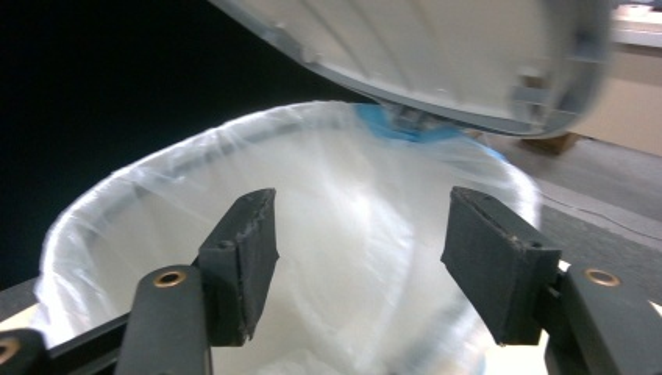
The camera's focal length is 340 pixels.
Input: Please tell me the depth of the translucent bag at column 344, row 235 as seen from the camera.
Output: ~300 millimetres
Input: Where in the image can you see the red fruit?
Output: no red fruit in this image
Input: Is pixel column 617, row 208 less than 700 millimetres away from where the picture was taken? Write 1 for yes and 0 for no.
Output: 0
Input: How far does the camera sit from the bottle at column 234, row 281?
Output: not in this picture
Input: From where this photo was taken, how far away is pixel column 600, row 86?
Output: ~101 millimetres
